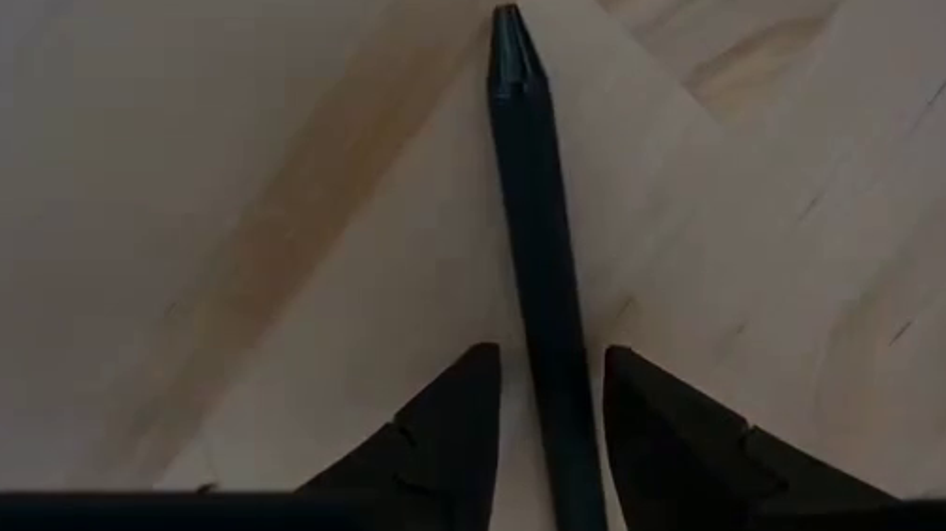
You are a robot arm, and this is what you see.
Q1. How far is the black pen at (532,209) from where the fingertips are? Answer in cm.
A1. 3.1

